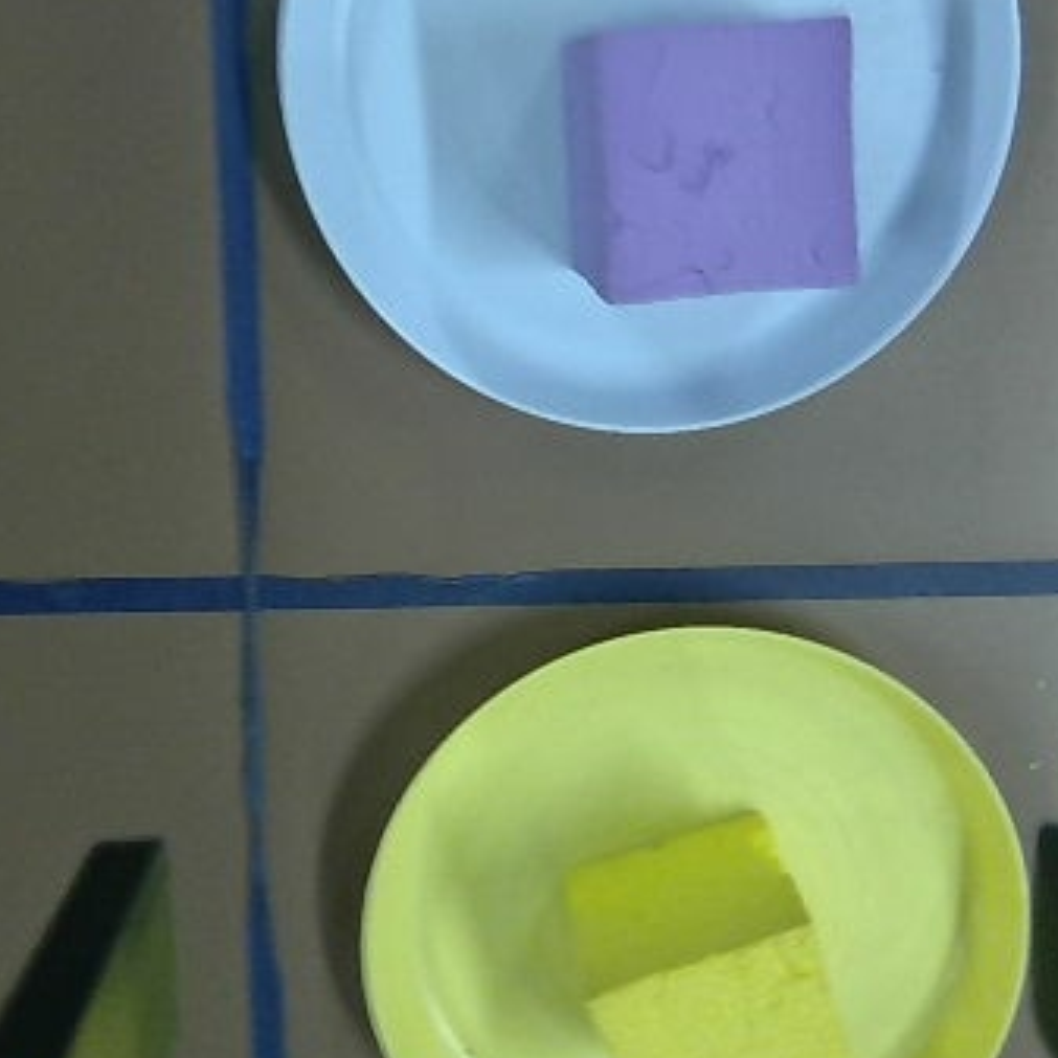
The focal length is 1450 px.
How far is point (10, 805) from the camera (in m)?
0.418
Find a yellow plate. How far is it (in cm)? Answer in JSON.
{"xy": [510, 846], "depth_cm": 42.3}
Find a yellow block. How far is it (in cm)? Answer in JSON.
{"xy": [720, 971], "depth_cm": 36.8}
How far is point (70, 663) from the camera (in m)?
0.412
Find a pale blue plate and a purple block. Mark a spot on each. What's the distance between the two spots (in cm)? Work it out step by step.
Pale blue plate: pixel (412, 64), depth ≈ 38.4 cm
Purple block: pixel (720, 155), depth ≈ 32.8 cm
Gap across the image ≈ 7.9 cm
Depth gap = 38.4 - 32.8 = 5.6 cm
Distance = √(gap across the image² + depth gap²) = √(7.9² + 5.6²) = 9.7 cm
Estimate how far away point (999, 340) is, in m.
0.408
